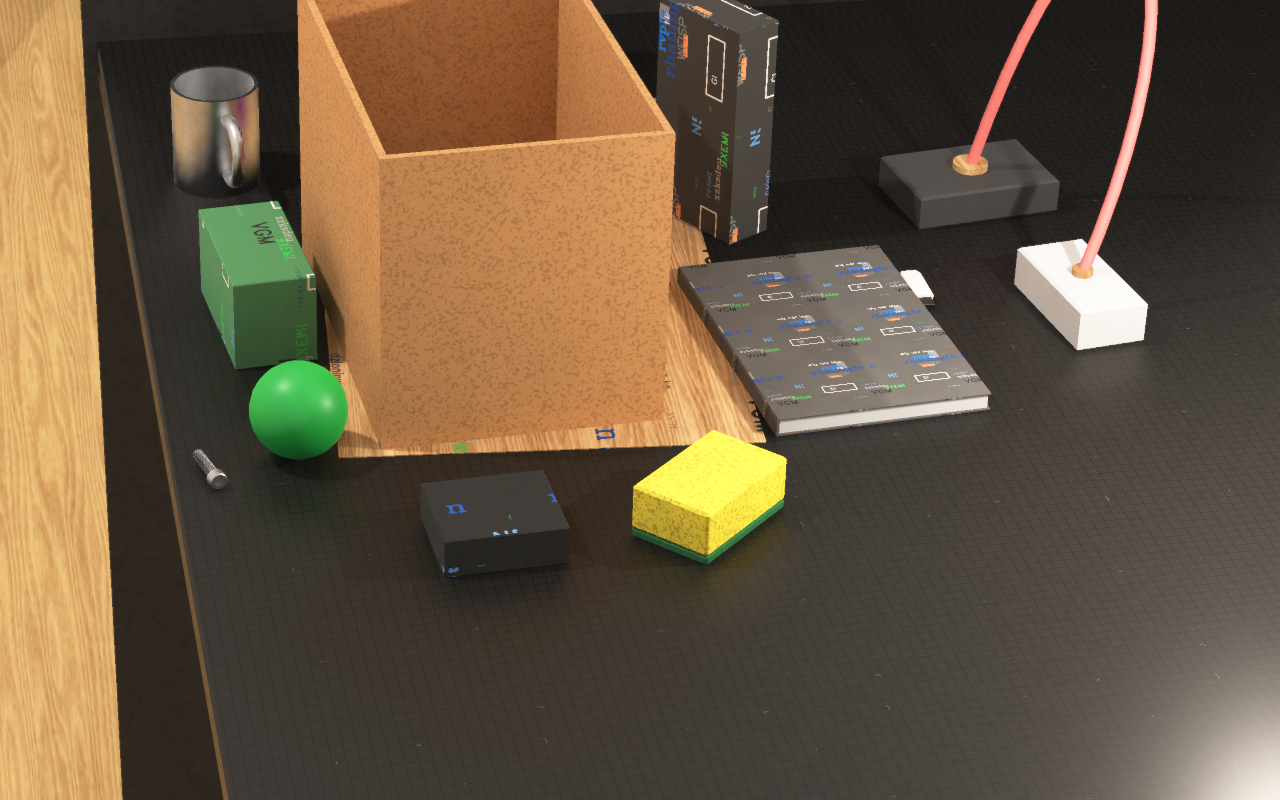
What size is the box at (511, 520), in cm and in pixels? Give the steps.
Physical size: about 8.9 cm
Endpoints: (426, 531), (563, 515)
Size in pixels = sqrt((563 - 426)^2 + (531 - 515)^2) = 138 px
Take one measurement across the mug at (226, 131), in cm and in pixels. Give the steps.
Physical size: about 6.6 cm
Endpoints: (172, 133), (258, 130)
Size in pixels = sqrt((258 - 172)^2 + (133 - 130)^2) = 86 px
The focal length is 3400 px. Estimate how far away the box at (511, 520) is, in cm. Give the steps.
Distance from the camera = focal length * physical size / size in pixels = 3400 * 8.9 / 138 = 219.3 cm
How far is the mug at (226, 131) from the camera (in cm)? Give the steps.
Distance from the camera = focal length * physical size / size in pixels = 3400 * 6.6 / 86 = 260.9 cm
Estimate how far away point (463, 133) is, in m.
2.552
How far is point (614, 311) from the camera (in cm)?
231.6
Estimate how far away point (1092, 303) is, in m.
2.470
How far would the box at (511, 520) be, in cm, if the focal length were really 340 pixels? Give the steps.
Distance from the camera = focal length * physical size / size in pixels = 340 * 8.9 / 138 = 21.9 cm
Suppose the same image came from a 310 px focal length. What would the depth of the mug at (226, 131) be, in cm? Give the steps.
Distance from the camera = focal length * physical size / size in pixels = 310 * 6.6 / 86 = 23.8 cm
